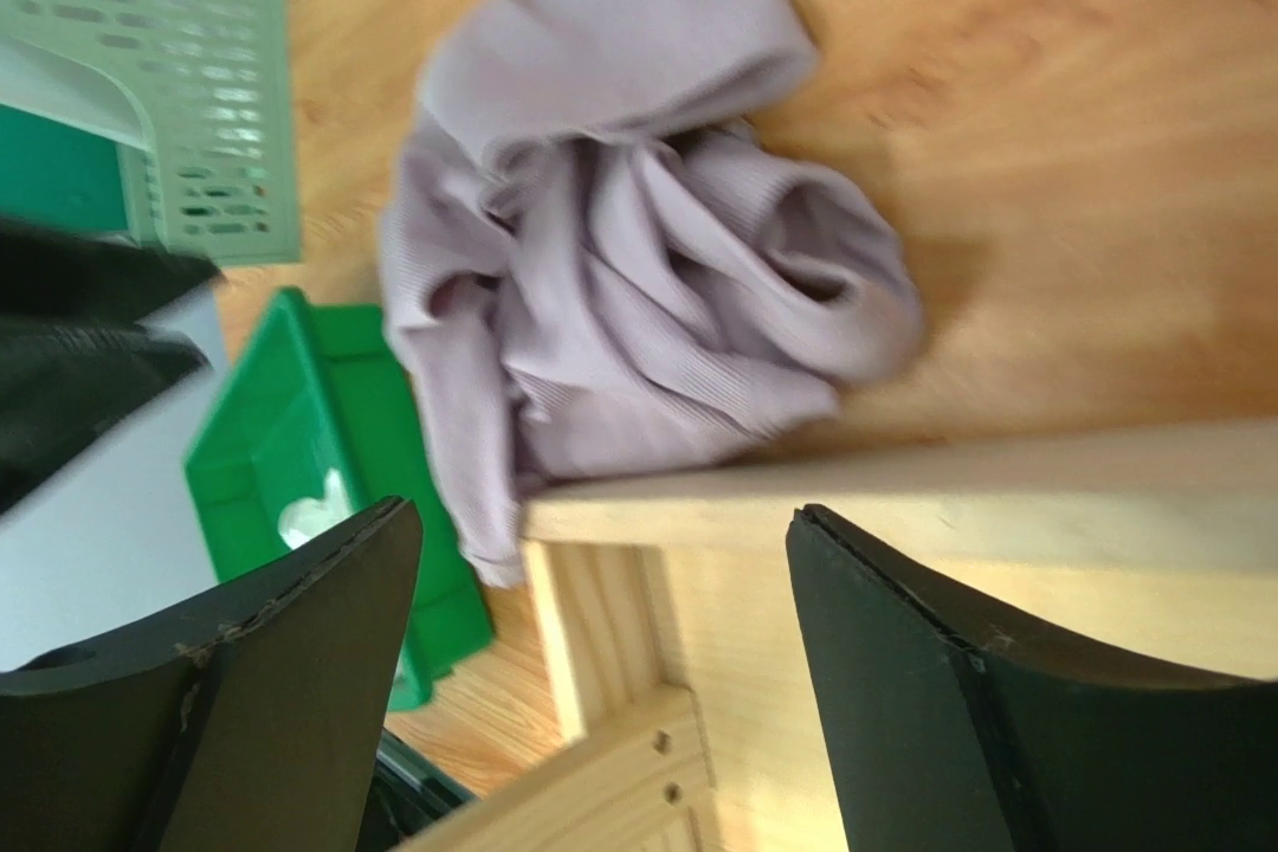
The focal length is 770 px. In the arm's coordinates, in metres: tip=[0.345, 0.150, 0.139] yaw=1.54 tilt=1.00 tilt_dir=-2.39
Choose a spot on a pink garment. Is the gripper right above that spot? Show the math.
Pink garment: pixel (644, 273)
Going straight down, the gripper lands at: (902, 413)
Offset right in the picture ≈ -0.062 m
Offset up in the picture ≈ 0.041 m
Picture right, in the arm's axes = (cos(yaw), sin(yaw)) = (cos(1.54), sin(1.54)) = (0.031, 1.000)
Picture up, in the arm's axes = (-sin(yaw), cos(yaw)) = (-1.000, 0.031)
Move = offset right × picture right + offset up × picture up = -0.062 × (0.031, 1.000) + 0.041 × (-1.000, 0.031) = (-0.043, -0.061) m
Target = tip + move = (0.345, 0.150) + (-0.043, -0.061) = (0.302, 0.089) m
Length of the move = √((-0.043)² + (-0.061)²) = 0.075 m
Lined up (within 0.02 m)? 0.075 ≥ 0.02, so no
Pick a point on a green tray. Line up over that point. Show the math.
Green tray: pixel (312, 388)
Going straight down, the gripper lands at: (902, 413)
Offset right in the picture ≈ -0.306 m
Offset up in the picture ≈ -0.027 m (as if seen from straight overhead; perspective puts the point's pixel above the landing spot)
Picture right, in the arm's axes = (cos(yaw), sin(yaw)) = (cos(1.54), sin(1.54)) = (0.031, 1.000)
Picture up, in the arm's axes = (-sin(yaw), cos(yaw)) = (-1.000, 0.031)
Move = offset right × picture right + offset up × picture up = -0.306 × (0.031, 1.000) + (-0.027) × (-1.000, 0.031) = (0.018, -0.307) m
Target = tip + move = (0.345, 0.150) + (0.018, -0.307) = (0.363, -0.157) m
Length of the move = √(0.018² + (-0.307)²) = 0.308 m
Lined up to begin with (within 0.02 m)? 0.308 ≥ 0.02, so no
